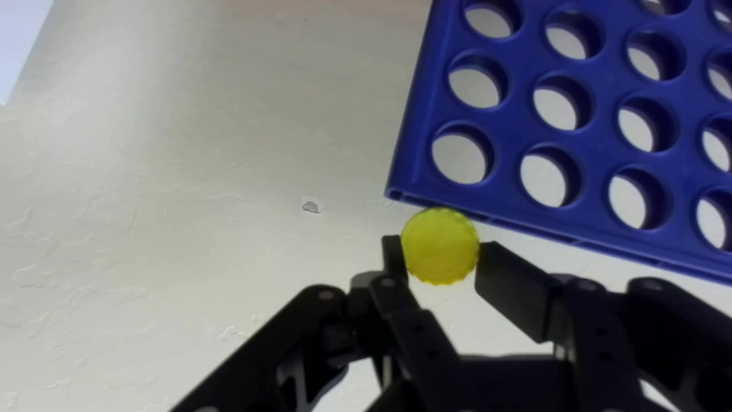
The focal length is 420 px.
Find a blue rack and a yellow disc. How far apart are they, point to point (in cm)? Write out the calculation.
Blue rack: at (597, 149), depth ≈ 16.6 cm
Yellow disc: at (440, 243), depth ≈ 16.4 cm
Gap across the image ≈ 7.3 cm
Depth gap = 16.6 − 16.4 = 0.2 cm
Distance = √(gap across the image² + depth gap²) = √(7.3² + 0.2²) = 7.3 cm
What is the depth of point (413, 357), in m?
0.086
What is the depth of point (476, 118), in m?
0.164
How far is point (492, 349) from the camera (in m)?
0.333
